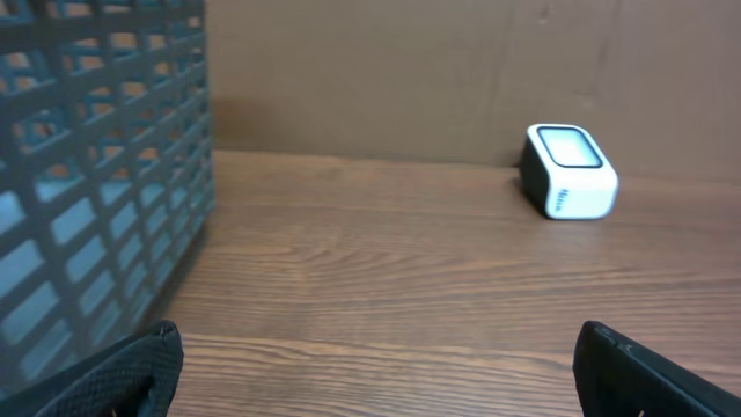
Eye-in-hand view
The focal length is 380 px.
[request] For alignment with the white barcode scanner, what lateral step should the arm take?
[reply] right by 241 mm
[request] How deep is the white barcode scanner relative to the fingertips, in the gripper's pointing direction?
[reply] 362 mm
